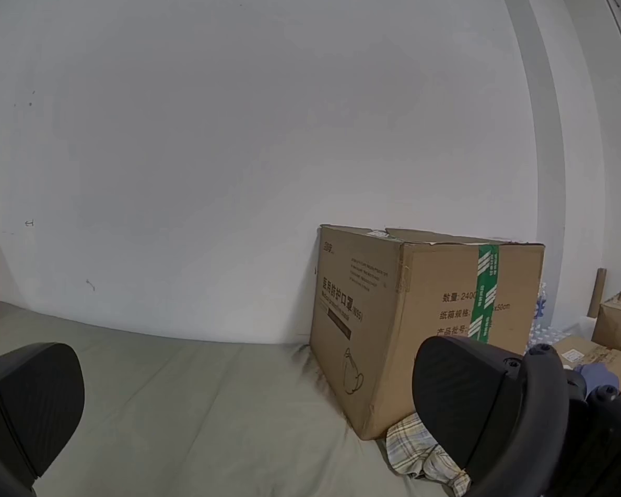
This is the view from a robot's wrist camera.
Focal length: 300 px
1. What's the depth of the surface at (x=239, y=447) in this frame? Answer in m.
It's 0.578 metres away.
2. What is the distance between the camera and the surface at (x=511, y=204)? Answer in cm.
Around 146.4 centimetres.
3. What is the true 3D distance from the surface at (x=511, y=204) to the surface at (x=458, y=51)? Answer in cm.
Straight line: 87.9 centimetres.
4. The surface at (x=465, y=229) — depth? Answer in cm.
Its depth is about 138.3 centimetres.
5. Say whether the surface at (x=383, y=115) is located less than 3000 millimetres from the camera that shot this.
Yep
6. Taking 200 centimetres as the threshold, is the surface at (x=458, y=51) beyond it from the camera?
Nope
